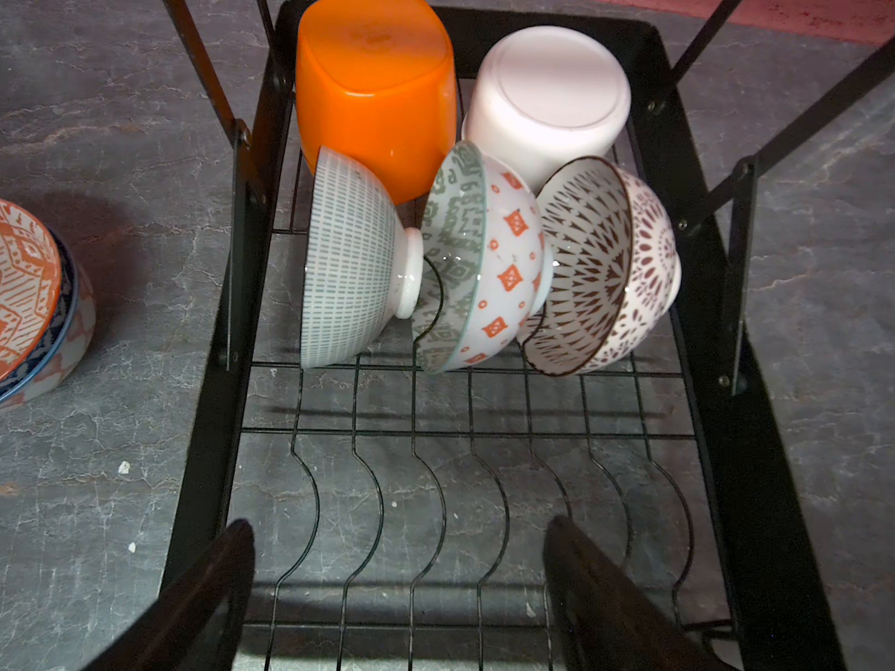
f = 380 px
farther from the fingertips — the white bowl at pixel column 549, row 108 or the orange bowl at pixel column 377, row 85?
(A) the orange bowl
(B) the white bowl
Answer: B
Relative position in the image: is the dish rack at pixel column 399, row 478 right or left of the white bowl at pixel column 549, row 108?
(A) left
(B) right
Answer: A
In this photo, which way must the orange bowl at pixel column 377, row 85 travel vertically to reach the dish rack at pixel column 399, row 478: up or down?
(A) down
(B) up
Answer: A
